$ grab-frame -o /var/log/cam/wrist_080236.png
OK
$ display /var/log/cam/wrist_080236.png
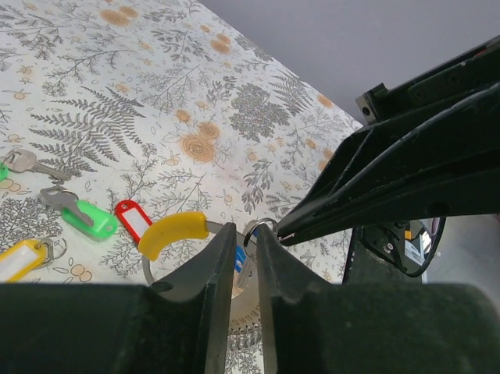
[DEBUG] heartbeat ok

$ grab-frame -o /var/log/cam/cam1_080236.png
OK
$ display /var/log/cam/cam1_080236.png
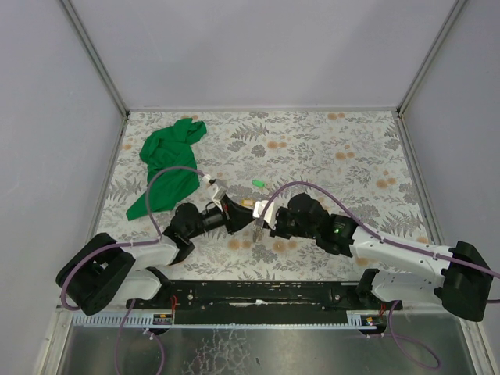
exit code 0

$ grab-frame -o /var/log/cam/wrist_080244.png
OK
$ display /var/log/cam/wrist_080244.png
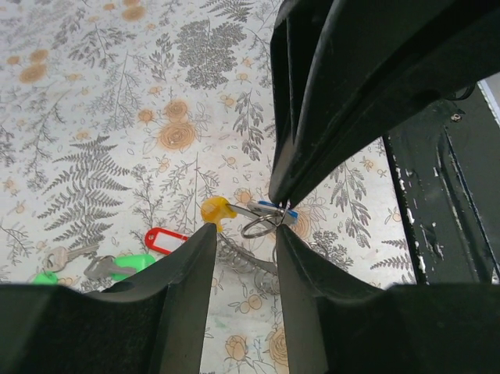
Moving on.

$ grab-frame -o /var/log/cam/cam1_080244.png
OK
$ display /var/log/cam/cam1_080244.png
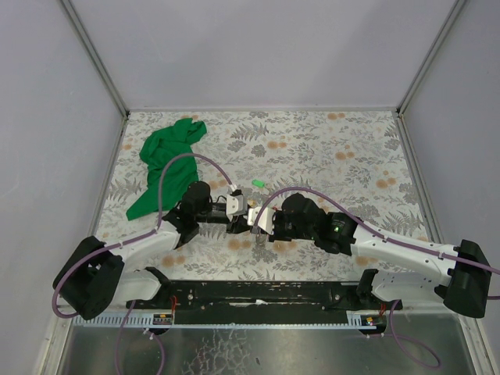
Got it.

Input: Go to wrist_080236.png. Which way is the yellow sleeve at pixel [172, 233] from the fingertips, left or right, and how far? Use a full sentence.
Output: For the fingers to line up with the yellow sleeve at pixel [172, 233], the hand should shift 4.2 cm left.
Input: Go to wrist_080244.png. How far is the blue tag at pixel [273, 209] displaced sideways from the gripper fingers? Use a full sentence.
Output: Centering the tool tip on the blue tag at pixel [273, 209] calls for a sideways translation of 1.5 cm right.
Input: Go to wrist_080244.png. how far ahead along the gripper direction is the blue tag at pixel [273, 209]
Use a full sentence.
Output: The forward offset of the blue tag at pixel [273, 209] from the gripper's fingertips along the tool axis is 1.1 cm.
